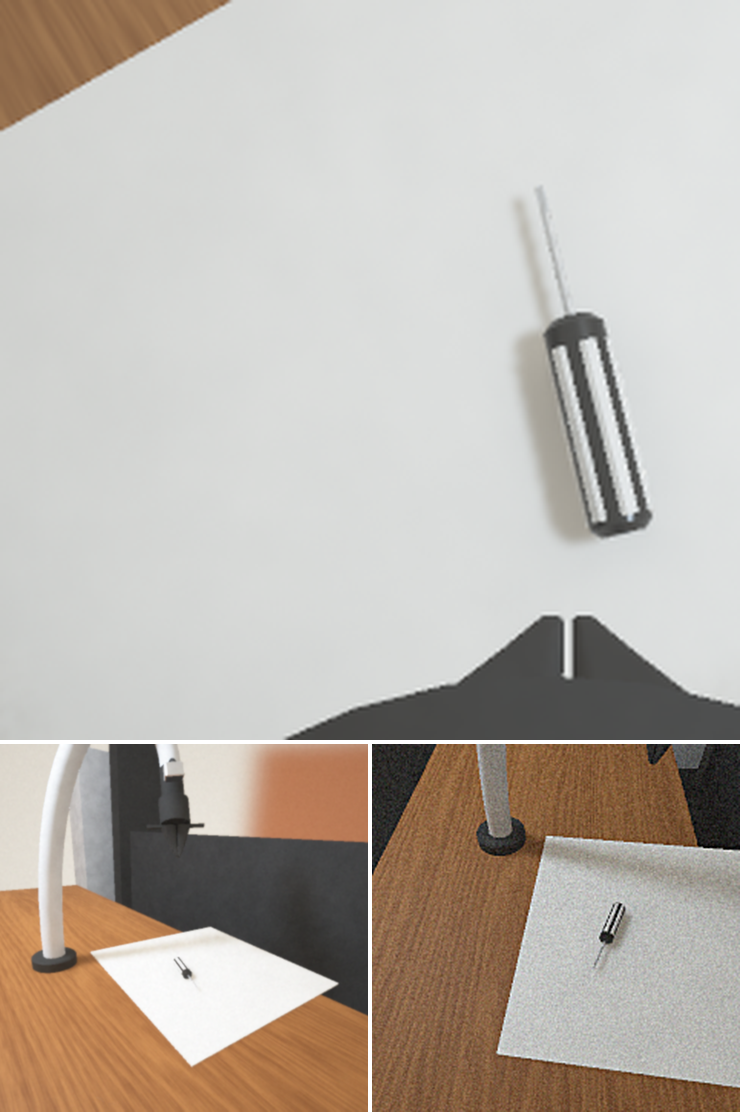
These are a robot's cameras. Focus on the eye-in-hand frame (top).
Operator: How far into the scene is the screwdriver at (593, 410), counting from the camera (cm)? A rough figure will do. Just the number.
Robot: 35
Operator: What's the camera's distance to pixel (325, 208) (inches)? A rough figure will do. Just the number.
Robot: 16
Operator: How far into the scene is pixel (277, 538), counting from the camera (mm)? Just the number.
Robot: 389
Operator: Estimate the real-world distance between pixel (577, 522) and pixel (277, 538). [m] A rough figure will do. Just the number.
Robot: 0.10
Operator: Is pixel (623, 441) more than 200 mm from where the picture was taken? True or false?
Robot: true
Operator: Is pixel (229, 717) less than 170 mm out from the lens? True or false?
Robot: false
